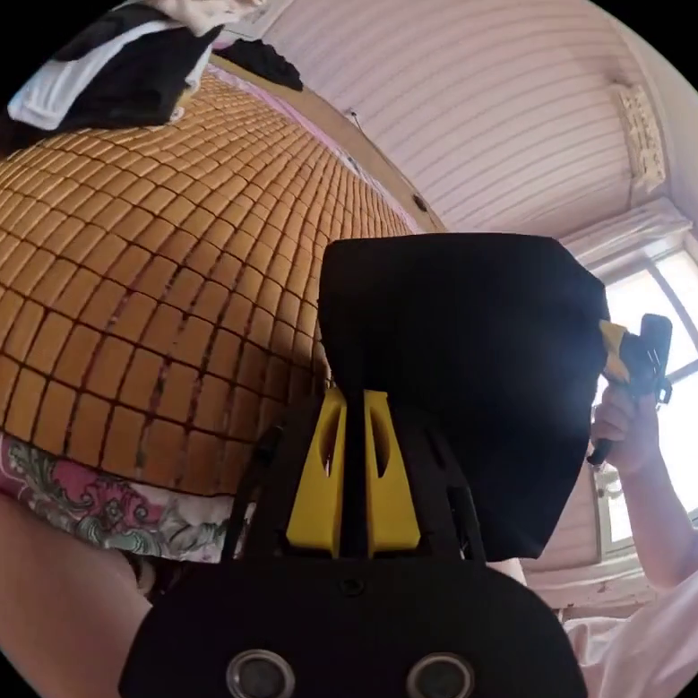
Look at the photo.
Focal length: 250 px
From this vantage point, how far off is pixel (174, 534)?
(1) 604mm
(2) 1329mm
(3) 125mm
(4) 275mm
(3) 125mm
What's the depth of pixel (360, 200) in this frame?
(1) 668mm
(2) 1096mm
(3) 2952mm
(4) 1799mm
(1) 668mm
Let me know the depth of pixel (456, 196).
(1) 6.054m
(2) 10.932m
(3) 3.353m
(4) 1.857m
(4) 1.857m
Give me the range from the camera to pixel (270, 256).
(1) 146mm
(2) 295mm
(2) 295mm
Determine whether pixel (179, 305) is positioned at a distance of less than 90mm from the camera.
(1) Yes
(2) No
(2) No
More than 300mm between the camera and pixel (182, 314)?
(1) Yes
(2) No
(2) No
